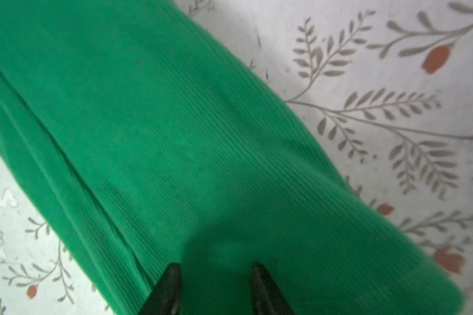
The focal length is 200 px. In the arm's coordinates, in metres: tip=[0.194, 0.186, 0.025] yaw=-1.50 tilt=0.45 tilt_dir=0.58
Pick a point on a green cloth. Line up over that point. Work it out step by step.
Green cloth: at (164, 161)
Going straight down, the gripper lands at: (215, 272)
Error right in the picture ≈ -0.025 m
Error up in the picture ≈ 0.049 m
Picture right, in the arm's axes = (cos(yaw), sin(yaw)) = (cos(-1.50), sin(-1.50)) = (0.071, -0.997)
Picture up, in the arm's axes = (-sin(yaw), cos(yaw)) = (0.997, 0.071)
Move = error right × picture right + error up × picture up = -0.025 × (0.071, -0.997) + 0.049 × (0.997, 0.071) = (0.047, 0.028) m
Target = tip + move = (0.194, 0.186) + (0.047, 0.028) = (0.241, 0.214) m
Length of the move = √(0.047² + 0.028²) = 0.055 m
Already lined up (within 0.02 m)? 0.055 ≥ 0.02, so no
